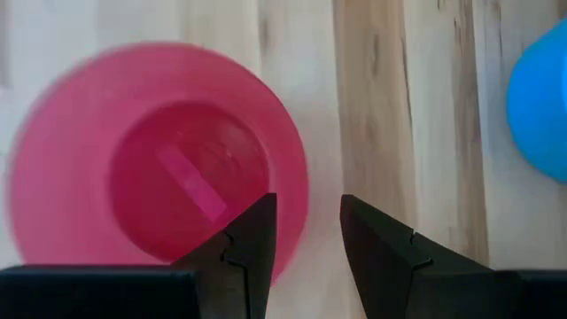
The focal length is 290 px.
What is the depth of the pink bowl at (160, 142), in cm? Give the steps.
Actual size ≈ 15.7 cm
Opposite edges: (15, 147), (306, 166)
Size in the image = √((306 − 15)² + (166 − 147)²) = 292 px
Distance from the camera = focal length × actual size / size in the image = 290 × 15.7 / 292 = 15.6 cm
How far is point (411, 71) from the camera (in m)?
0.171
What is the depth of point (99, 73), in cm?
15.6
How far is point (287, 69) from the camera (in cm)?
16.5
